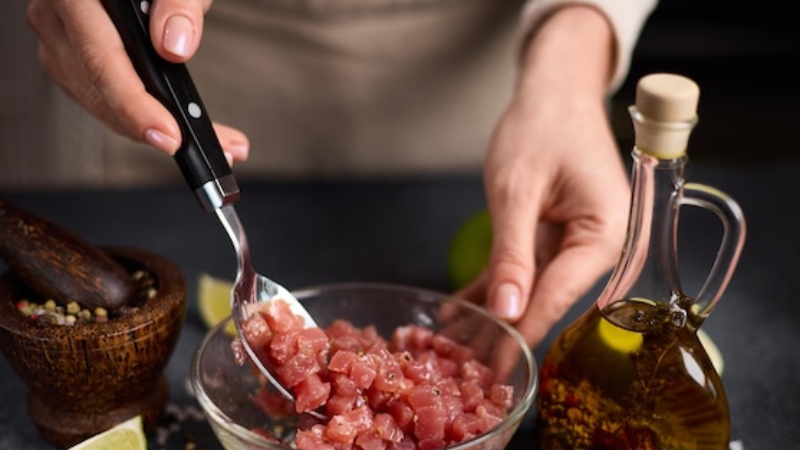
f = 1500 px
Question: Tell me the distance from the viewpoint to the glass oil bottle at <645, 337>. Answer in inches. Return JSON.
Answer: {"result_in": 26.8}

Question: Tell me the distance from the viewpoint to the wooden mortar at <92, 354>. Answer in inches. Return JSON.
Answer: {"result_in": 27.7}

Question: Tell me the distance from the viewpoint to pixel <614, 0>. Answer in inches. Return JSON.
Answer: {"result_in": 34.6}

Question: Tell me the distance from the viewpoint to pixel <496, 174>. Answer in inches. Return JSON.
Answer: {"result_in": 32.3}

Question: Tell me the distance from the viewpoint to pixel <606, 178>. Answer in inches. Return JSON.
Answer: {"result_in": 31.7}

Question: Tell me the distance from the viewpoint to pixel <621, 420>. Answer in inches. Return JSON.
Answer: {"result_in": 26.9}

